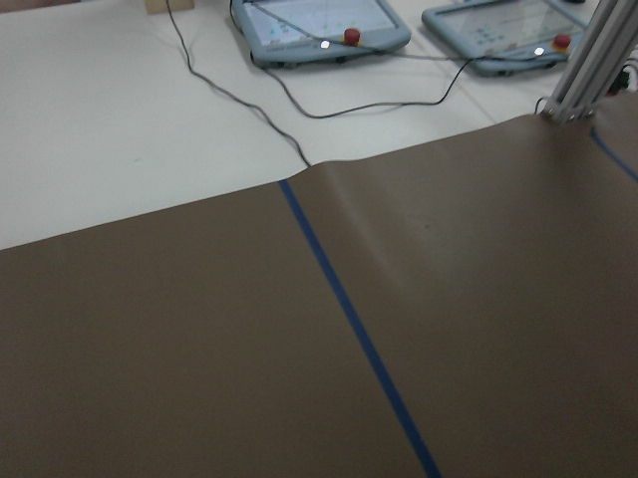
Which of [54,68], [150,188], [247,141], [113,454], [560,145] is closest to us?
[113,454]

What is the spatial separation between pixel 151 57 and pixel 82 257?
1.664 ft

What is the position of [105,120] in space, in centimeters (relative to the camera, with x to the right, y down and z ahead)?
(-32.6, -18.4, 70.5)

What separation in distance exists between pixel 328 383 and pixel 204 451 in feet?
0.351

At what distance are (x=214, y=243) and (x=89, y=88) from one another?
47.2 cm

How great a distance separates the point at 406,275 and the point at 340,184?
0.130 meters

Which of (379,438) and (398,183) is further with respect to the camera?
(398,183)

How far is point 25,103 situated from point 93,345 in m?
0.525

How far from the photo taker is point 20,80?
75.6 centimetres

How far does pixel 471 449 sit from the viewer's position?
35.7cm

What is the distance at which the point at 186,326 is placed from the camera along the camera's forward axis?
40.5 cm

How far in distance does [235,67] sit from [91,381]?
603mm

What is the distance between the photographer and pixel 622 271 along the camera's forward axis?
0.464 m

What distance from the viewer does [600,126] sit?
1.967ft

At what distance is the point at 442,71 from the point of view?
0.833 metres

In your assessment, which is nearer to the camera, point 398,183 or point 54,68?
point 398,183

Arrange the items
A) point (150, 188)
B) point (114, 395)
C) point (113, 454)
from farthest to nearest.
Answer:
point (150, 188)
point (114, 395)
point (113, 454)

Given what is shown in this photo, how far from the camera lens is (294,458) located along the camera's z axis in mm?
346

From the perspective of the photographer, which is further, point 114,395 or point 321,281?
point 321,281

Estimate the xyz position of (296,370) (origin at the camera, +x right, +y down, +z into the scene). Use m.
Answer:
(-0.019, 0.108, 0.386)

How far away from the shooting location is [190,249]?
1.482 feet

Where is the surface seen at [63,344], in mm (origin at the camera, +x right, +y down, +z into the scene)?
(-215, 86, 389)

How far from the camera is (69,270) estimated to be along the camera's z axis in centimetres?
43.0
